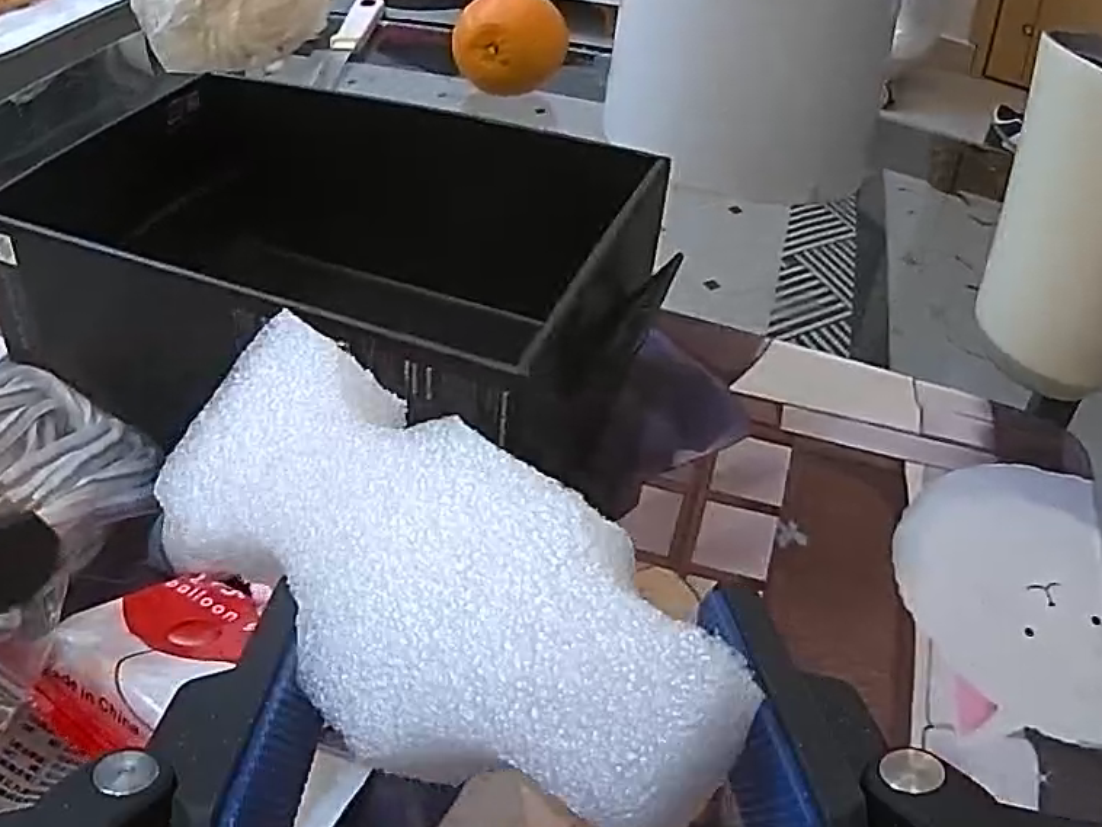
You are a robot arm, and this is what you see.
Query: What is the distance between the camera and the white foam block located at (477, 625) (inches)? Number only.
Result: 3.7
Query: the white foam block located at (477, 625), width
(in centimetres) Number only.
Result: 4.0
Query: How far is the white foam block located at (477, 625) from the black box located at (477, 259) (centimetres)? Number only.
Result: 22.2
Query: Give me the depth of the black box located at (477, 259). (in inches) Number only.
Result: 12.0
